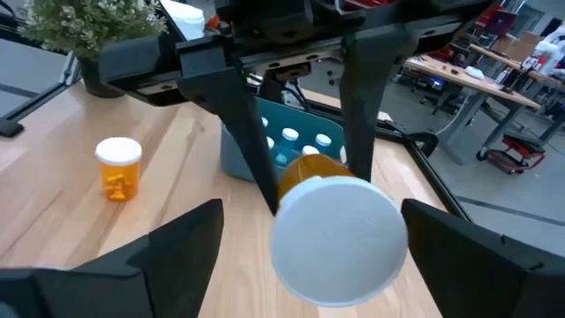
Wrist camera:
Operator: Depth of the surface at (245, 51) from the viewer?
Robot: ~142 mm.
Operator: Tell me how far it is between the surface at (48, 75) and the surface at (433, 105).
Robot: ~4592 mm.
Operator: What depth would a depth sensor at the camera report for the surface at (48, 75)?
Robot: ~499 mm.
Operator: Figure out the depth difference between the surface at (525, 91) and the closer surface at (57, 163)
Robot: ~2429 mm.
Operator: Give me the range from the camera to the surface at (433, 105).
Robot: ~4203 mm.
Operator: What is the distance between the camera and the surface at (496, 65)?
Robot: ~3200 mm.
Operator: What's the range from the camera to the surface at (106, 248)?
Robot: ~292 mm.
